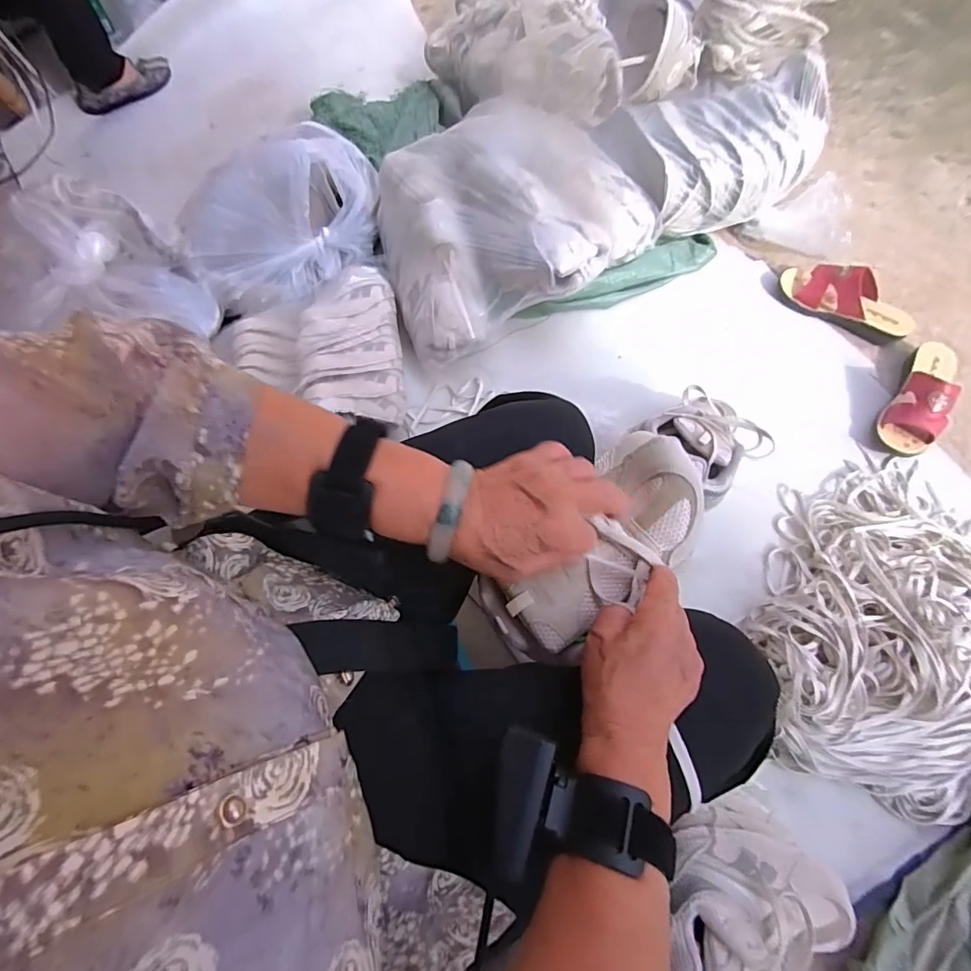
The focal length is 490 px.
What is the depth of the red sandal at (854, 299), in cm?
89.2
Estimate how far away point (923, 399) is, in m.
0.774
